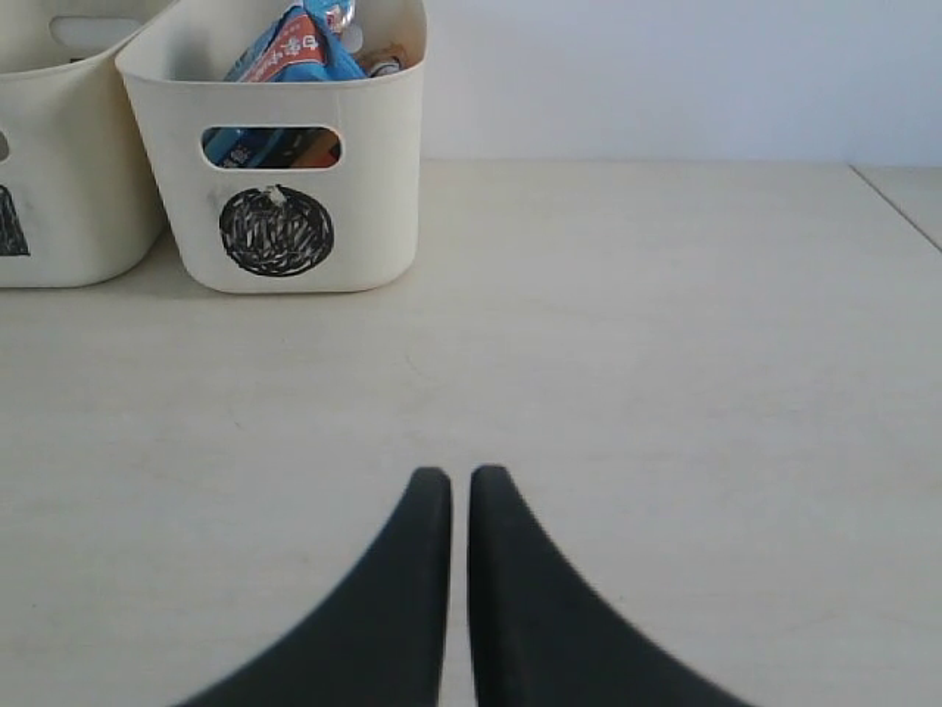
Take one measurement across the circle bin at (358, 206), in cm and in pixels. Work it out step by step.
Physical size ≈ 15.7 cm
Edge pixels: (146, 146), (420, 146)
Apparent size = 420 - 146 = 274 px
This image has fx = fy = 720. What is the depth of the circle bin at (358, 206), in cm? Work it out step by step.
Depth = focal length × physical size / apparent size = 720 × 15.7 / 274 = 41.3 cm
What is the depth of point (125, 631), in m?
0.282
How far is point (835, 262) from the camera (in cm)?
52.4
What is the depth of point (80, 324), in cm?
44.7
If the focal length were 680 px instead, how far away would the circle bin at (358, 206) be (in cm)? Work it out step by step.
Depth = focal length × physical size / apparent size = 680 × 15.7 / 274 = 39.0 cm
